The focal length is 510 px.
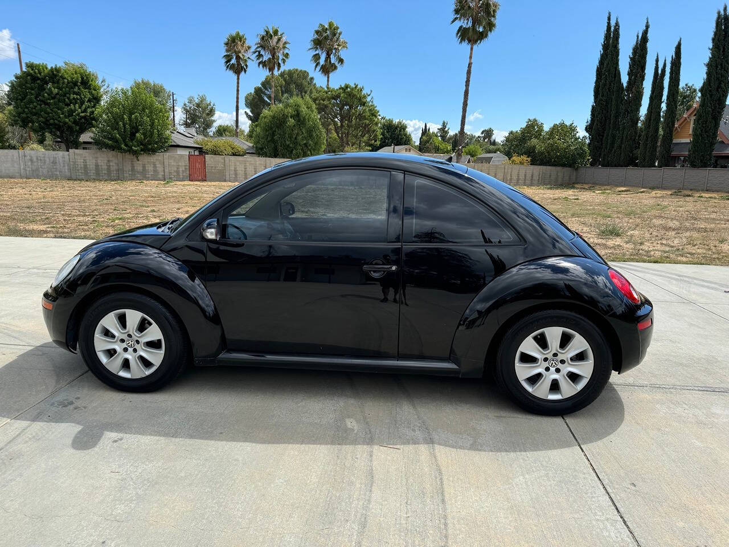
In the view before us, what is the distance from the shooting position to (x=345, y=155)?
3555 mm

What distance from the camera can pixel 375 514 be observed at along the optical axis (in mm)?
2371

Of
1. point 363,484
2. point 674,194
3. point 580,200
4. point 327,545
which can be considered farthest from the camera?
point 674,194

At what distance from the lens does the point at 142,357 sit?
341 centimetres

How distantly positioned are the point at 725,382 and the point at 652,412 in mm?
1003

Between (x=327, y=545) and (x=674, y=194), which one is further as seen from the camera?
(x=674, y=194)

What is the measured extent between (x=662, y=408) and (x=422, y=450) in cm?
178

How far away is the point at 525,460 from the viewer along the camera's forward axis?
111 inches

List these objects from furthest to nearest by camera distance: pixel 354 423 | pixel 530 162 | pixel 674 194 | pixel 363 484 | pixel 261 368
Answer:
pixel 530 162
pixel 674 194
pixel 261 368
pixel 354 423
pixel 363 484

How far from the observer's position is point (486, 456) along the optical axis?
286 centimetres

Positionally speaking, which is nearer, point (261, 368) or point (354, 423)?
point (354, 423)

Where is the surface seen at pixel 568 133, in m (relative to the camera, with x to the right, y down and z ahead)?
(19.23, -13.26, 48.00)

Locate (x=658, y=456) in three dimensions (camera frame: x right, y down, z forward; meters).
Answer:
(1.67, 1.04, 2.88)

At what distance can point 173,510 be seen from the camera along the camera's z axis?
2.36 metres

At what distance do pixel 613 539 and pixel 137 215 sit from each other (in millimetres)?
15021

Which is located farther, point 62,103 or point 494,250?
point 62,103

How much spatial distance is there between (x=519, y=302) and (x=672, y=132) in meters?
46.2

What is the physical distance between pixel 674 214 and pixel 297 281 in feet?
65.5

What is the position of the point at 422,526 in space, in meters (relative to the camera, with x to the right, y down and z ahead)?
(0.26, 1.14, 2.29)

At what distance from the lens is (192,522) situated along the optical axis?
228 cm

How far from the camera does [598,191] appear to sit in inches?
1417

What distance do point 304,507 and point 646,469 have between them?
6.06 feet

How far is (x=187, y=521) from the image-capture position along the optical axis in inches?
90.1
